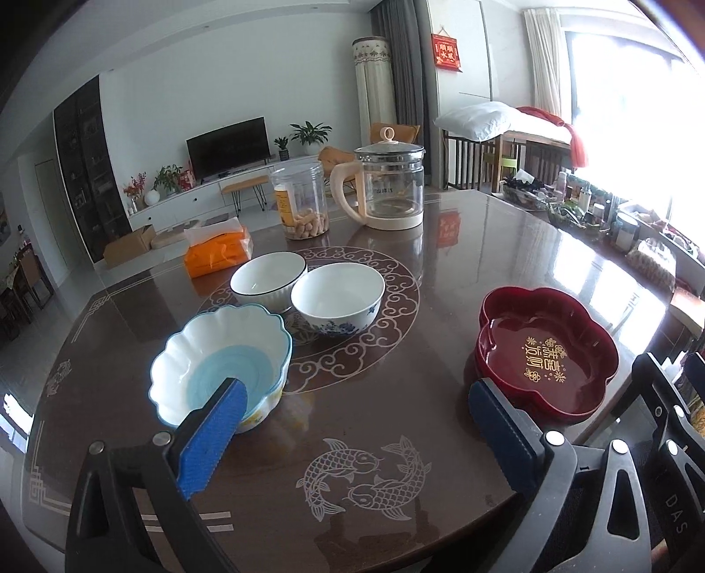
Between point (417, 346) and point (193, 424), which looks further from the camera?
point (417, 346)

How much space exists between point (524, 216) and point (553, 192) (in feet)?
1.731

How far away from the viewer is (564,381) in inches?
8.59

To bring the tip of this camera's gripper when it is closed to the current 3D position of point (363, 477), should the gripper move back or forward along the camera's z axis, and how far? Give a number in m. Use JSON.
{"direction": "forward", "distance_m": 0.070}

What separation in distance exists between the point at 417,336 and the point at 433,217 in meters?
0.412

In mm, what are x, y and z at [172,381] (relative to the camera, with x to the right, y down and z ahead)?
(-219, 94, 259)

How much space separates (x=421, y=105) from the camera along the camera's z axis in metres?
2.032

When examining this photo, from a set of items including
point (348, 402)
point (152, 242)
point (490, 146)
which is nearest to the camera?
point (348, 402)

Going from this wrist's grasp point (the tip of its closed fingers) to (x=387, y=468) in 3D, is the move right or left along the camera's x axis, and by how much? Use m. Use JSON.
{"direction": "right", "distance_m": 0.027}

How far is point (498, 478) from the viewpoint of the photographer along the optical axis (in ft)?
0.585

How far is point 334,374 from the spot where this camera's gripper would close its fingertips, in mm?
172

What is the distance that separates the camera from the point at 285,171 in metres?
0.514

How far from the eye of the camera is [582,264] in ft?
1.386

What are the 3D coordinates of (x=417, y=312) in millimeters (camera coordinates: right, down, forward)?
(82, 13, 363)

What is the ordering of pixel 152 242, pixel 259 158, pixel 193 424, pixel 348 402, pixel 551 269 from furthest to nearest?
1. pixel 259 158
2. pixel 152 242
3. pixel 551 269
4. pixel 348 402
5. pixel 193 424

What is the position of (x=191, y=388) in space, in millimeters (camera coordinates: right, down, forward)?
(-200, 103, 273)

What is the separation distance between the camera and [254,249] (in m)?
0.574

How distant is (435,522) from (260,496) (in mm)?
152

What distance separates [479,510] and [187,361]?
0.358m

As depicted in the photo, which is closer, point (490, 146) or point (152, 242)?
point (490, 146)

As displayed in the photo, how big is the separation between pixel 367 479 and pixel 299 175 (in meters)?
0.529

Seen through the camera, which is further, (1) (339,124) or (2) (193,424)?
(1) (339,124)

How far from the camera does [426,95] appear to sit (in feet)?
6.474

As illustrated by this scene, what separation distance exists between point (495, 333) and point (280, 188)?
1.576ft

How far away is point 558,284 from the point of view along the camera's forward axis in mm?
379

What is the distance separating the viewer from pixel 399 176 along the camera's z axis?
0.513m

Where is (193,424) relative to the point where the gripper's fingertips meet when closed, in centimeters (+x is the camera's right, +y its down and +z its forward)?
(-5.4, 0.6, -5.9)
